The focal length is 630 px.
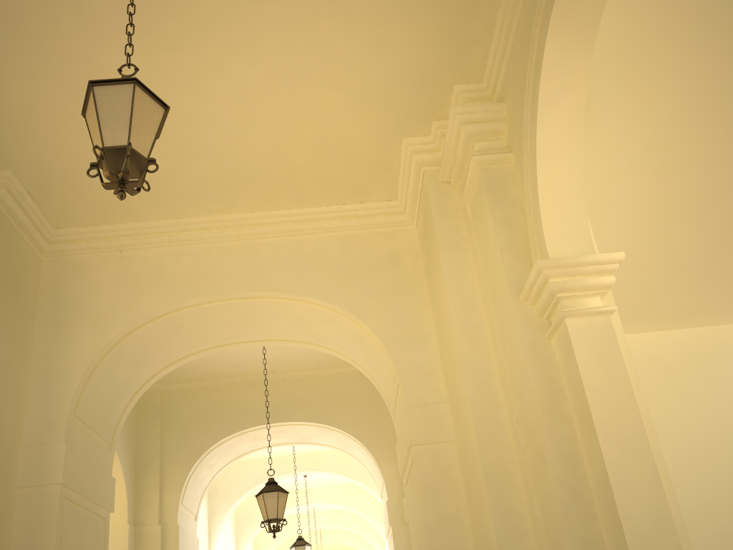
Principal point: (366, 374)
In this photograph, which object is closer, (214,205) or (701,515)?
(214,205)

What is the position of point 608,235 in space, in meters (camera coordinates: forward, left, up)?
(8.99, -3.47, 1.99)

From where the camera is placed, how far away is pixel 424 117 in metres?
6.43

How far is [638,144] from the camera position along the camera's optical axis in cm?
732

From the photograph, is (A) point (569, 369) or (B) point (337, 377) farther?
(B) point (337, 377)

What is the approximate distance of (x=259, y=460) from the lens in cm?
1649

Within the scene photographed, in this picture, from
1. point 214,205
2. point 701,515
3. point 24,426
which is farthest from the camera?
point 701,515

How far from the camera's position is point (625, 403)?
14.7 feet

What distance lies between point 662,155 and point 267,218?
4.81 m

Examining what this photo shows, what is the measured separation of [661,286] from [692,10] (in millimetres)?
5522

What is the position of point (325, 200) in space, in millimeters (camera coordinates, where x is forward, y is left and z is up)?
(7431, 488, 2072)

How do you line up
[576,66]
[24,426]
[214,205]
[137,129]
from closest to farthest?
[137,129] → [576,66] → [24,426] → [214,205]

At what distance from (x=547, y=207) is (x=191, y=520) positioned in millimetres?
9022

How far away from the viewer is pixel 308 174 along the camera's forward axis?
700 cm

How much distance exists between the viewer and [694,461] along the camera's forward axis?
36.7ft

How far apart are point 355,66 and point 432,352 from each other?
299 cm

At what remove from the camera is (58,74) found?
5508mm

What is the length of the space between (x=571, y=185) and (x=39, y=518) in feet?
19.0

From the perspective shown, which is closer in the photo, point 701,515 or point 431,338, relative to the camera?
point 431,338

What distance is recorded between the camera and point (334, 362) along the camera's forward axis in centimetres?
1157

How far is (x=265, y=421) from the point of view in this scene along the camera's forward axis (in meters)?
11.4

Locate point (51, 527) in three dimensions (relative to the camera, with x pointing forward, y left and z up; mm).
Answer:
(6168, 3095, -1499)

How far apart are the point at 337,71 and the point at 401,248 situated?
2.28m
